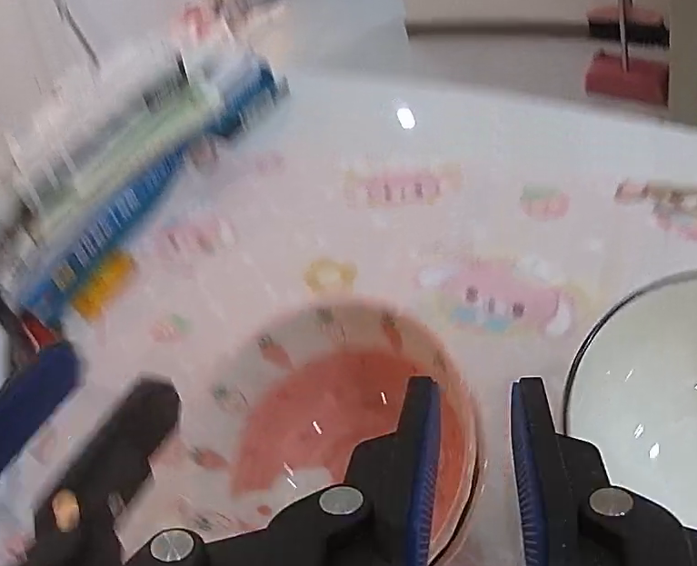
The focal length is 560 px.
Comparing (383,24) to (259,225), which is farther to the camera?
(383,24)

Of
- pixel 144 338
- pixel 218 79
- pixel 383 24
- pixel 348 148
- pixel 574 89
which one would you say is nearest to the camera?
pixel 144 338

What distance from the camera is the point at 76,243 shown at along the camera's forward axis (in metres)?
0.410

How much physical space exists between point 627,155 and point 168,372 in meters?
0.317

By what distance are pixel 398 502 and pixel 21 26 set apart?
2344 millimetres

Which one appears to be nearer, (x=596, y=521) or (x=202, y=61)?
(x=596, y=521)

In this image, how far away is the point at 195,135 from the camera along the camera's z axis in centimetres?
44.4

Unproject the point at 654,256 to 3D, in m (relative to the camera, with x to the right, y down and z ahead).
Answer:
(0.160, -0.013, 0.262)

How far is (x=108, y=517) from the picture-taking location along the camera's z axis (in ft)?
0.363

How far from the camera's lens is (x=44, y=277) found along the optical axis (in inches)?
15.64

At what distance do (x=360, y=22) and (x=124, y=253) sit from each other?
196.3cm

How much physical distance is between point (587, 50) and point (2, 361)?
1688mm

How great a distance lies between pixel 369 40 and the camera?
1968 mm

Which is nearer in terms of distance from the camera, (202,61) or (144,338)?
(144,338)

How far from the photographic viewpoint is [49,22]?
1.833 metres

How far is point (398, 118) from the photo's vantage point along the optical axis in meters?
0.406

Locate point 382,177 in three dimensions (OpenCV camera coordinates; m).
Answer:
(0.022, -0.071, 0.372)

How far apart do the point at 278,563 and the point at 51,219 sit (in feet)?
1.420

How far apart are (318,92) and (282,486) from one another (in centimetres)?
34.0

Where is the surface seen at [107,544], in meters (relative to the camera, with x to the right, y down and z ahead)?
(-0.057, 0.058, 0.107)

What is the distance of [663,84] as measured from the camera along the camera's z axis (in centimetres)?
118.5

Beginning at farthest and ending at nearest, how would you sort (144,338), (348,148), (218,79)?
1. (218,79)
2. (348,148)
3. (144,338)

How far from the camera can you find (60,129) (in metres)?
0.448
